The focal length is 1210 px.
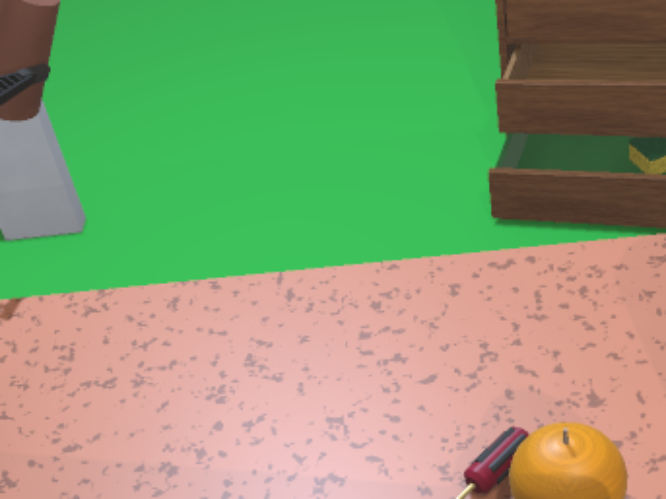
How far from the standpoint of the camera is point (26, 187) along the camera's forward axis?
6.539ft

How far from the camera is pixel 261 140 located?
7.159ft

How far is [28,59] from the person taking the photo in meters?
0.942

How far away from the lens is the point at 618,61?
1.965m

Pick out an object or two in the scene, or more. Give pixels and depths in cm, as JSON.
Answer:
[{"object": "cup", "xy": [16, 39], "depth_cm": 93.0}, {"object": "screwdriver", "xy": [484, 470], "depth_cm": 66.2}]
